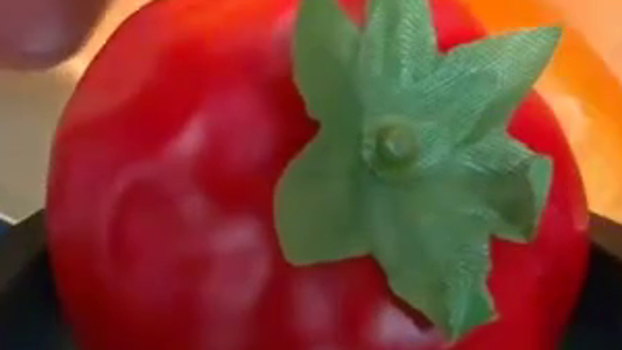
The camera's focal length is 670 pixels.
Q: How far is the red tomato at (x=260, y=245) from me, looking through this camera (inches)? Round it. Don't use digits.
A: Three inches
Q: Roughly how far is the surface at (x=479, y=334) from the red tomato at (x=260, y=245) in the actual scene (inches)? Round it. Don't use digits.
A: One inch
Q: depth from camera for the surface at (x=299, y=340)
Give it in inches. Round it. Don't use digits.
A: Three inches
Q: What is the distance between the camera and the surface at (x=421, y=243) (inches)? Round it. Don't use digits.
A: Three inches
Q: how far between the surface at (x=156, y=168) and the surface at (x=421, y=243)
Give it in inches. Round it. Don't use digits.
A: One inch
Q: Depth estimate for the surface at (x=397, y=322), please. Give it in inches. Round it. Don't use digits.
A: Three inches
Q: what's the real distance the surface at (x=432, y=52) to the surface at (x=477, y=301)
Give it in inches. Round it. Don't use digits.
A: One inch
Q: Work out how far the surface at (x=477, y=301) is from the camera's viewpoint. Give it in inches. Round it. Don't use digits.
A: Three inches
